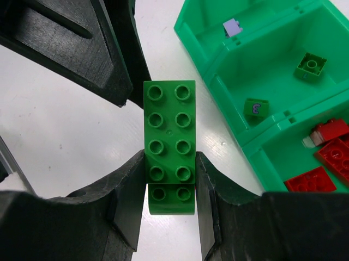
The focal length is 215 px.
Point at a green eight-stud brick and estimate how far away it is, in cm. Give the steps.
Pixel: (169, 138)
Edge pixels: (169, 80), (169, 214)
Apparent span = 214 - 80 = 134 px
Actual span ≈ 8.5 cm
Distance from the camera = focal length · actual span / apparent span = 215 · 8.5 / 134 = 13.6 cm
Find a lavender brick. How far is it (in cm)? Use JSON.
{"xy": [233, 26], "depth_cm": 33.6}
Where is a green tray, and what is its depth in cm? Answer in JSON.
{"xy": [229, 65], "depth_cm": 29.8}
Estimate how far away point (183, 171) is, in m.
0.134
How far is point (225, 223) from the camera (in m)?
0.049
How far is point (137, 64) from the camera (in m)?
0.153
